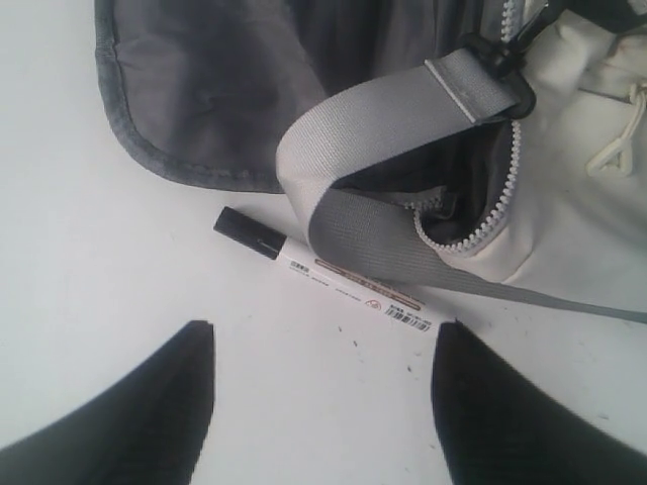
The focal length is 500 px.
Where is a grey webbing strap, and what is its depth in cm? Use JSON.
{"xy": [391, 115], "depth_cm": 20.5}
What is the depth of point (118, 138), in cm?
23.3
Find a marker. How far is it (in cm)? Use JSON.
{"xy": [371, 293], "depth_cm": 24.8}
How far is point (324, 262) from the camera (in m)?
0.246
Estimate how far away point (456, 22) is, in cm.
23.8
